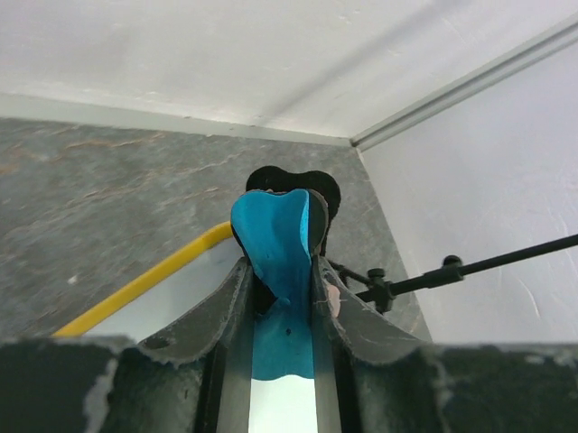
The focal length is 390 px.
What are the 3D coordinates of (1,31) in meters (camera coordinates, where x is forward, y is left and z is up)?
(0.244, 0.182, 0.117)

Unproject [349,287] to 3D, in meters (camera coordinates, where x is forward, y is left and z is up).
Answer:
(0.485, -0.075, -0.088)

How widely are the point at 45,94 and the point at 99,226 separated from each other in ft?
0.380

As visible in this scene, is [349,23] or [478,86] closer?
[349,23]

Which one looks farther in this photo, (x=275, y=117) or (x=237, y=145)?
(x=275, y=117)

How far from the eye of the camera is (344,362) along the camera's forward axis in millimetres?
65

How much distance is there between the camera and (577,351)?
0.112ft

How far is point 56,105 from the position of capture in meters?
0.310

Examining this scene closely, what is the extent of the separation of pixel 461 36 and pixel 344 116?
0.644 ft

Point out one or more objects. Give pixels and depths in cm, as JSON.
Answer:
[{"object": "blue eraser", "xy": [273, 240], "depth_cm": 12.7}]

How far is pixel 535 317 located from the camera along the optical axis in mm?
618

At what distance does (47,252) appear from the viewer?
26.2cm

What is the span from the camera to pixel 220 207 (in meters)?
0.401

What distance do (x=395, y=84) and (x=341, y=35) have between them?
0.659 feet

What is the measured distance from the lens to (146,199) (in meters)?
0.336

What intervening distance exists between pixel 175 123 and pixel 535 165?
1.762ft

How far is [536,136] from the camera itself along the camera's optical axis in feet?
1.957

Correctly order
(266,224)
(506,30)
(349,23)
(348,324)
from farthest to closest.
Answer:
(506,30) > (349,23) > (266,224) > (348,324)
